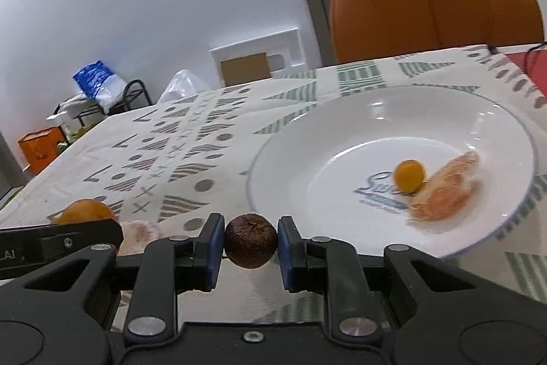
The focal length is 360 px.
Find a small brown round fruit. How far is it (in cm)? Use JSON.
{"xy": [251, 240], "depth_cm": 12.0}
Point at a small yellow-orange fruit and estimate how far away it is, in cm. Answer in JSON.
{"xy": [410, 175], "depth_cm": 23.1}
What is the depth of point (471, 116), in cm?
25.2
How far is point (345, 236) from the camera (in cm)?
22.6
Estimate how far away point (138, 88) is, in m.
2.004
